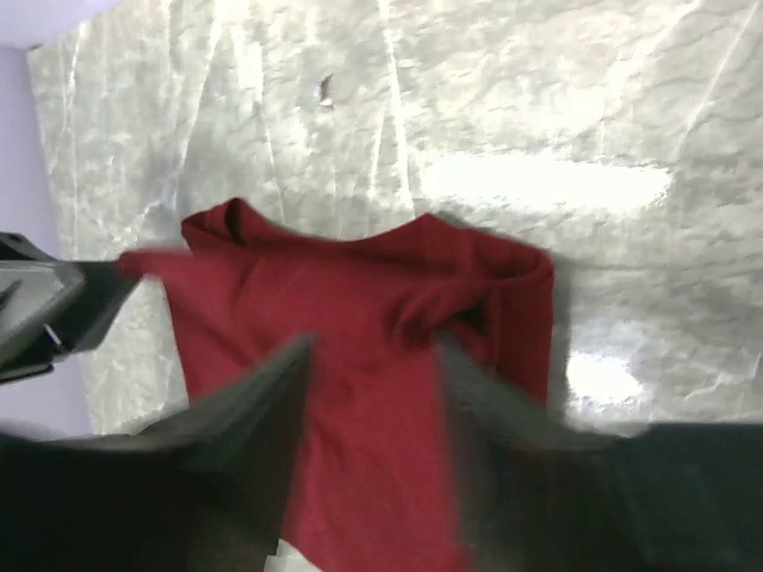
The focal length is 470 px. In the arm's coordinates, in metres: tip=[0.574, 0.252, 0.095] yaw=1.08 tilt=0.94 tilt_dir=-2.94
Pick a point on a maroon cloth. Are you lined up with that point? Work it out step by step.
Maroon cloth: pixel (372, 505)
Where the gripper would land, going straight down: (450, 314)
Offset right in the picture ≈ -0.059 m
Offset up in the picture ≈ -0.122 m
Picture right, in the arm's axes = (cos(yaw), sin(yaw)) = (cos(1.08), sin(1.08)) = (0.471, 0.882)
Picture up, in the arm's axes = (-sin(yaw), cos(yaw)) = (-0.882, 0.471)
Move = offset right × picture right + offset up × picture up = -0.059 × (0.471, 0.882) + (-0.122) × (-0.882, 0.471) = (0.080, -0.109) m
Target = tip + move = (0.574, 0.252) + (0.080, -0.109) = (0.654, 0.143) m
Length of the move = √(0.080² + (-0.109)²) = 0.135 m
Lined up (within 0.02 m)? 0.135 ≥ 0.02, so no
